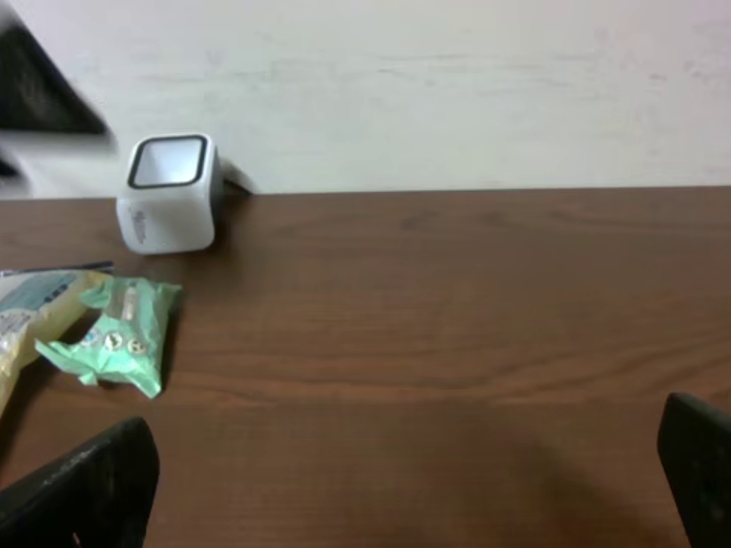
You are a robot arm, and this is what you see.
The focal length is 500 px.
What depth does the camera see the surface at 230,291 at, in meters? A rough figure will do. 0.44m
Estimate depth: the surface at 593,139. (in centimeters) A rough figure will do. 56cm
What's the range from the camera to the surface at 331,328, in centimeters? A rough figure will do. 39cm
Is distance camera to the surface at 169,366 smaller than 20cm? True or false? false
